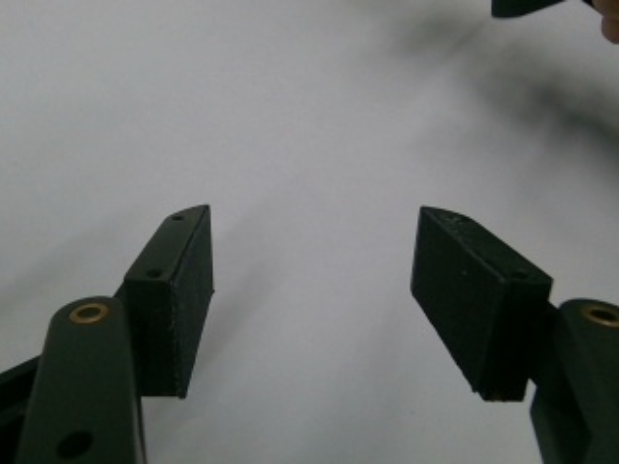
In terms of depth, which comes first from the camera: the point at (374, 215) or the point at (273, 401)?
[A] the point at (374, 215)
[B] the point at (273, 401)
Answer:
B
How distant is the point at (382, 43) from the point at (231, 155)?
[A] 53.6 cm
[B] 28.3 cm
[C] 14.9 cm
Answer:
C
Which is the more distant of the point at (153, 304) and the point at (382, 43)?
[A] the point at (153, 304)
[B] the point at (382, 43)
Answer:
B
